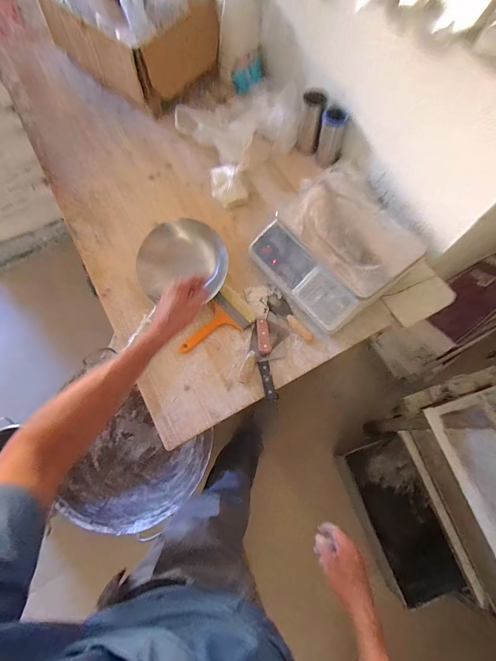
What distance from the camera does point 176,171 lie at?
103.2 centimetres

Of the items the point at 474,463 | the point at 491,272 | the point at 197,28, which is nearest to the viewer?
the point at 474,463

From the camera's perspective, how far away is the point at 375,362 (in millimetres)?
1548

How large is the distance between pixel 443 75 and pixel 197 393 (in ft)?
2.823

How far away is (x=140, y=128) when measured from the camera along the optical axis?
1126mm

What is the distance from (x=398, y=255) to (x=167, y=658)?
82.9 centimetres

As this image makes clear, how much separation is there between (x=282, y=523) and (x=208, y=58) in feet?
6.113

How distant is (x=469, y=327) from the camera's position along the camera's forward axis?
123.1cm

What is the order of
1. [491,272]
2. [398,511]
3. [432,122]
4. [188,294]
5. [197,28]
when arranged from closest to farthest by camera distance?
[188,294] → [432,122] → [197,28] → [491,272] → [398,511]

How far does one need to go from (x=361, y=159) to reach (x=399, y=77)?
0.693 feet

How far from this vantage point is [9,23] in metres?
1.299

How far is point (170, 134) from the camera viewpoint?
1093 millimetres

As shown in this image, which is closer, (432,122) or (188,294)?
(188,294)

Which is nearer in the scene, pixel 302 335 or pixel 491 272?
pixel 302 335

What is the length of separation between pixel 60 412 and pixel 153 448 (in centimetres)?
75.4

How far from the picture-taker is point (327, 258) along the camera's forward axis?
81.6cm

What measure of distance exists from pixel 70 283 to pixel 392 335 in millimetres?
1828

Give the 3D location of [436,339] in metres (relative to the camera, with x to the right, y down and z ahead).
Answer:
(0.703, 0.034, 1.196)

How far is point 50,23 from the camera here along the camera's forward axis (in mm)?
1101

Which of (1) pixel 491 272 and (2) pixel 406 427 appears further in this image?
(1) pixel 491 272

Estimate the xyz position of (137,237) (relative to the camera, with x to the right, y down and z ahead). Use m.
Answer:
(-0.334, -0.280, 0.965)

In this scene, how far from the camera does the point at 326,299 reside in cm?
78.4

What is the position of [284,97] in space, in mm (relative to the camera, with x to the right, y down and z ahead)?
(115, -734, 1006)
